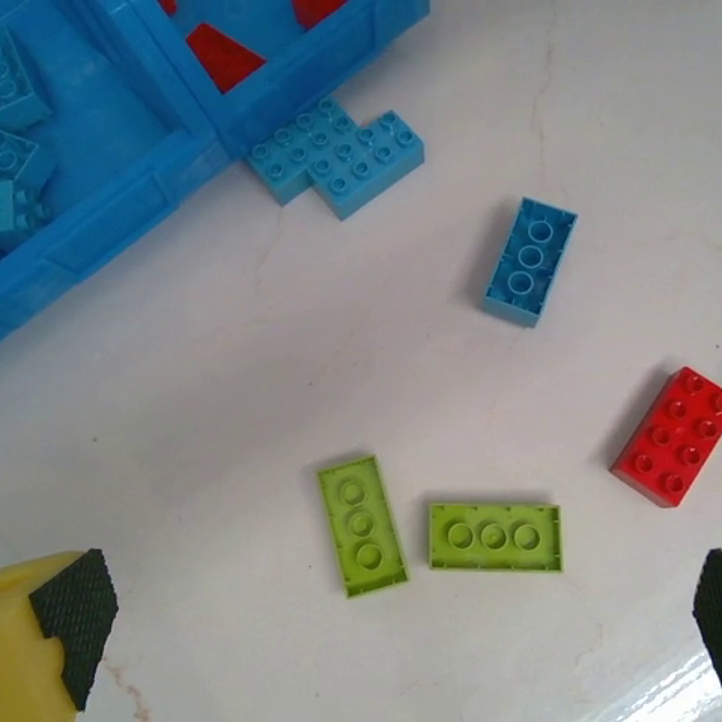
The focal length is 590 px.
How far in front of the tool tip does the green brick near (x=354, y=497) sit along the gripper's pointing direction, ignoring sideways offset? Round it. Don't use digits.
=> Seventeen centimetres.
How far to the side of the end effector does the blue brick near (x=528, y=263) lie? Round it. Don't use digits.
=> Right seven centimetres.
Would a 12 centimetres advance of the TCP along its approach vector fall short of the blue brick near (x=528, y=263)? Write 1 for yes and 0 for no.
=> 1
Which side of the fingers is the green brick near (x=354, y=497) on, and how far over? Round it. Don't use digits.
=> Left two centimetres.
